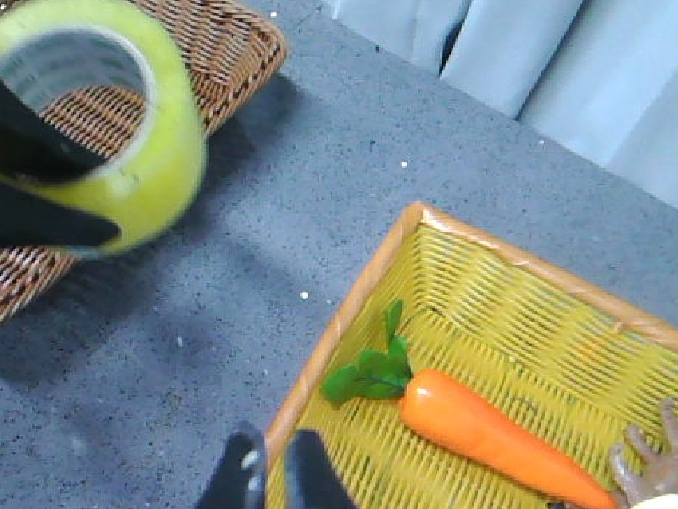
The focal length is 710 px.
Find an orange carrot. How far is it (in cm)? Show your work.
Pixel: (454, 417)
Edges: (405, 391), (608, 493)
Span in pixels = √((608 − 405)² + (493 − 391)²) = 227 px
Physical span ≈ 13.2 cm
Distance from the camera = focal length × physical span / span in pixels = 710 × 13.2 / 227 = 41.3 cm
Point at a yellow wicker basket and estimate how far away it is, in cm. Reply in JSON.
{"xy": [570, 359], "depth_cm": 47.5}
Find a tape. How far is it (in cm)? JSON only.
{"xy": [54, 45], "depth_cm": 30.6}
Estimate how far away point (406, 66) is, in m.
0.652
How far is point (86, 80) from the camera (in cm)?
33.3
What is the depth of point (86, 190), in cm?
27.9
